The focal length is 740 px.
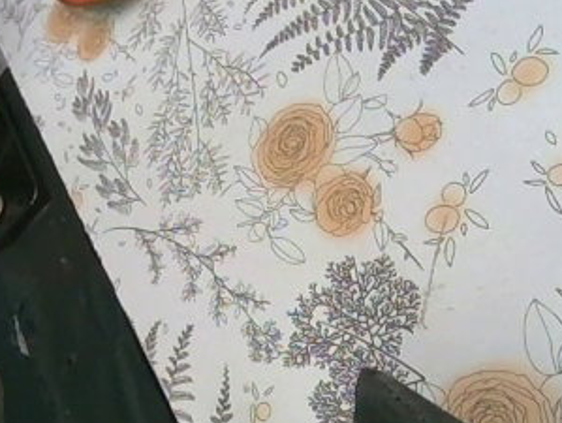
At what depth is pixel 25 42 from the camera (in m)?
0.484

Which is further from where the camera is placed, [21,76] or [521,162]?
[21,76]

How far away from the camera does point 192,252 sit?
1.125 ft

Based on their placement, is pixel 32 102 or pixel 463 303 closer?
pixel 463 303

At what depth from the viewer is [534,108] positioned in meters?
0.280

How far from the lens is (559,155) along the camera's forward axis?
0.269 meters

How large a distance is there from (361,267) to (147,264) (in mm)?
115

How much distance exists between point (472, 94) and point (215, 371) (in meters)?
0.150

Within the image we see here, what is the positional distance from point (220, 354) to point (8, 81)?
275 millimetres

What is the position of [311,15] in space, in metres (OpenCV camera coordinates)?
(0.013, -0.088, 0.353)

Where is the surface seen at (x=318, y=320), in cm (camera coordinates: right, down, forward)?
(1.5, 4.4, 29.5)

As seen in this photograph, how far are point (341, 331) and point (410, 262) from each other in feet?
0.122

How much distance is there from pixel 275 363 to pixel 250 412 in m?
0.022

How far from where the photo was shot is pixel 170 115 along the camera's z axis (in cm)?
38.3

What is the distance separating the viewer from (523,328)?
25.4 cm

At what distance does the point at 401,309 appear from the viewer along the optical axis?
279 mm

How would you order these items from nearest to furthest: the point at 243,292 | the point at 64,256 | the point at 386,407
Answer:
1. the point at 386,407
2. the point at 243,292
3. the point at 64,256

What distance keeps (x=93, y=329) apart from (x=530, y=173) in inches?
8.47

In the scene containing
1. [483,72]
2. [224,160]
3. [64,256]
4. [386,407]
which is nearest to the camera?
[386,407]

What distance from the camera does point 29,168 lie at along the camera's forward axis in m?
0.430

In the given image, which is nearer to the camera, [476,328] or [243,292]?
[476,328]

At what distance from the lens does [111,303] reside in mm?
362

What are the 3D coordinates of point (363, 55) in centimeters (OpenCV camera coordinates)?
(3.4, -6.5, 32.9)
